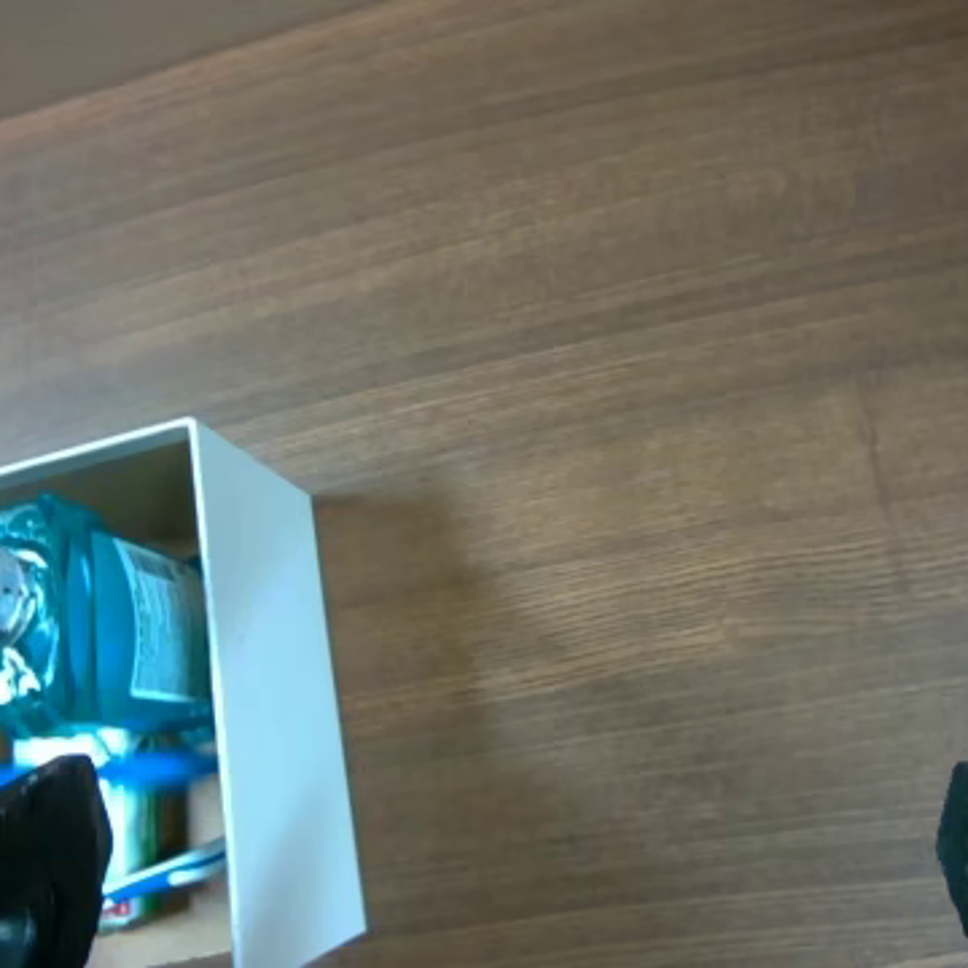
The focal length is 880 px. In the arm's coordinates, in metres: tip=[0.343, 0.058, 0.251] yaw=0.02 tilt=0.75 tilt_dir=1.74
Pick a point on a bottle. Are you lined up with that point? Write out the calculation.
Bottle: at (44, 600)
Going straight down, the gripper lands at: (642, 772)
Error right in the picture ~ -0.168 m
Error up in the picture ~ 0.047 m
Picture right, in the arm's axes = (cos(yaw), sin(yaw)) = (cos(0.02), sin(0.02)) = (1.000, 0.020)
Picture up, in the arm's axes = (-sin(yaw), cos(yaw)) = (-0.020, 1.000)
Move = error right * picture right + error up * picture up = -0.168 * (1.000, 0.020) + 0.047 * (-0.020, 1.000) = (-0.169, 0.044) m
Goal = tip + move = (0.343, 0.058) + (-0.169, 0.044) = (0.174, 0.102) m
Length of the move = sqrt((-0.169)**2 + 0.044**2) = 0.175 m
Lined up (within 0.02 m)? 0.175 >= 0.02, so no
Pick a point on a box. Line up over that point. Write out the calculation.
Box: at (289, 781)
Going straight down, the gripper lands at: (642, 772)
Error right in the picture ~ -0.120 m
Error up in the picture ~ -0.004 m
Picture right, in the arm's axes = (cos(yaw), sin(yaw)) = (cos(0.02), sin(0.02)) = (1.000, 0.020)
Picture up, in the arm's axes = (-sin(yaw), cos(yaw)) = (-0.020, 1.000)
Move = error right * picture right + error up * picture up = -0.120 * (1.000, 0.020) + (-0.004) * (-0.020, 1.000) = (-0.120, -0.006) m
Goal = tip + move = (0.343, 0.058) + (-0.120, -0.006) = (0.223, 0.052) m
Length of the move = sqrt((-0.120)**2 + (-0.006)**2) = 0.120 m
Lined up before the move (within 0.02 m)? 0.120 >= 0.02, so no
